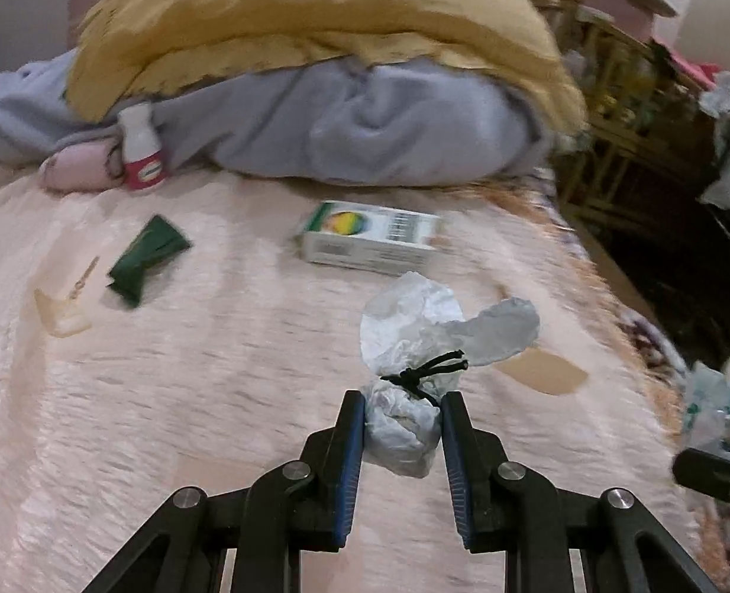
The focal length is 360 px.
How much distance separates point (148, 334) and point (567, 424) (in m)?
0.295

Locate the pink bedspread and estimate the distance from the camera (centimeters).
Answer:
(171,403), 19.8 centimeters

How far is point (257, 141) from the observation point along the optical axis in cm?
34.7

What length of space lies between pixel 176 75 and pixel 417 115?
0.282 meters

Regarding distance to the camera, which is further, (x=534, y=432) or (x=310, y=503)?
(x=534, y=432)

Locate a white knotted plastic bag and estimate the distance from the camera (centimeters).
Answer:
[407, 433], 11.0 centimeters

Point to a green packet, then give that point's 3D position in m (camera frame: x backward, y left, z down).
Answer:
(147, 261), at (-0.263, 0.180, -0.030)

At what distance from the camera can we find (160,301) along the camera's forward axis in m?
0.260

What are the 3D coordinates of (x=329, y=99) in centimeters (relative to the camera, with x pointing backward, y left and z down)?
(-31.2, 3.7, -18.7)

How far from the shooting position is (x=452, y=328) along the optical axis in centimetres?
13.0

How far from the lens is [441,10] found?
28.3 centimetres

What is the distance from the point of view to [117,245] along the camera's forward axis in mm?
305

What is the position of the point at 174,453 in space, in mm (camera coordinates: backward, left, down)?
(-174, 111, 87)

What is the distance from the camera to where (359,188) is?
37.8 centimetres

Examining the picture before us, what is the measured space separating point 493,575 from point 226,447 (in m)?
0.155

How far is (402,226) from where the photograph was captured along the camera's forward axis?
11.61 inches

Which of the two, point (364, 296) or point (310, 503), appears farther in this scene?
point (364, 296)

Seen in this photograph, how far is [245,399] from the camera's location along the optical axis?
0.208m

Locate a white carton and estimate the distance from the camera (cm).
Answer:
(372, 238), 28.3 cm

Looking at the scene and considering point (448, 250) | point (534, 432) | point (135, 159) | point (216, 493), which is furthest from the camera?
point (135, 159)

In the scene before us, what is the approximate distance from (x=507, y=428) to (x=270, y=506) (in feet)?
0.550

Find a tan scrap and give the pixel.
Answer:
[61, 309]

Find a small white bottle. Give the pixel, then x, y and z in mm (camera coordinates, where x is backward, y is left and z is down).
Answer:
(141, 149), at (-345, 265, -173)
